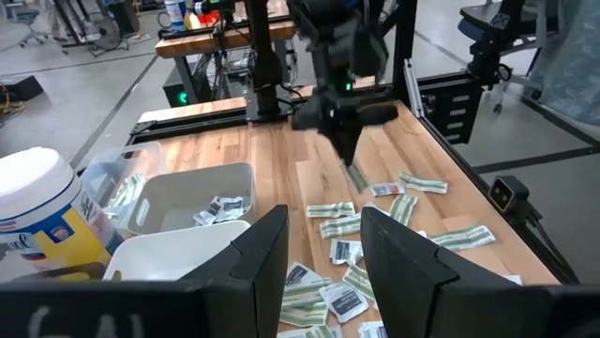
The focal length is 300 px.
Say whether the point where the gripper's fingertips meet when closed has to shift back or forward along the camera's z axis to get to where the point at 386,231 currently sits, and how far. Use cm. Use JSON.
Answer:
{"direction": "back", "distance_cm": 2.5}

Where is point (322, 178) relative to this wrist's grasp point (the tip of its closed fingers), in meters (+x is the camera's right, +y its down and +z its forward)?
(0.032, -0.005, 0.502)

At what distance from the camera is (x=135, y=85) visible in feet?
11.51

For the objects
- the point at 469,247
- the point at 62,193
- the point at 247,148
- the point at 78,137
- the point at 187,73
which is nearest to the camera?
the point at 62,193

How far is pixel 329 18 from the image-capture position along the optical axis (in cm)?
43.8

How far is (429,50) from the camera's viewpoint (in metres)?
3.14

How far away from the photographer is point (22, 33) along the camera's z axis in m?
5.06

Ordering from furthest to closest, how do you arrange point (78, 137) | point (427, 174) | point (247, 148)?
point (78, 137) > point (247, 148) > point (427, 174)

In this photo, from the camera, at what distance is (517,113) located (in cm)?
224.5

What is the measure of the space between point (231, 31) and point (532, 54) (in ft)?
8.67

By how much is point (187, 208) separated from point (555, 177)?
2.01m

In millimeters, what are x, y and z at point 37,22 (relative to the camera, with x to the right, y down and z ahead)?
(-4376, -2468, 4973)

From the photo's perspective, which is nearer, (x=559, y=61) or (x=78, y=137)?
(x=559, y=61)

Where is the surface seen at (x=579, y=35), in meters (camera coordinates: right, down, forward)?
(1.751, -0.857, 1.896)

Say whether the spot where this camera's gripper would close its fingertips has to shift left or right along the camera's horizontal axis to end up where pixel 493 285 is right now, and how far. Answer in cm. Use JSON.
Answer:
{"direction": "right", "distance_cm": 2.6}

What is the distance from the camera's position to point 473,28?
2.15 meters

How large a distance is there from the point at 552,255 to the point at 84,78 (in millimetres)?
4912

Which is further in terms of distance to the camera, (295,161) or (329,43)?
(295,161)

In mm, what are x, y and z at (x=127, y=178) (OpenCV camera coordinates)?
(-362, 15, 628)

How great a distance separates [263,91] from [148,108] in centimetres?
265.2

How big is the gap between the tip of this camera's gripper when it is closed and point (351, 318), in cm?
32.9

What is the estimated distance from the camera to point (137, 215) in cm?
48.7

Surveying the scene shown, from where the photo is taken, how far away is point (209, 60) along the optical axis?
2332 millimetres

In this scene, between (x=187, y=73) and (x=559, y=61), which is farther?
(x=559, y=61)

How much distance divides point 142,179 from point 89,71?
4531 millimetres

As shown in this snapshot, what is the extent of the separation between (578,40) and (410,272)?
267.0cm

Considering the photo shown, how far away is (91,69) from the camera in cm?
417.2
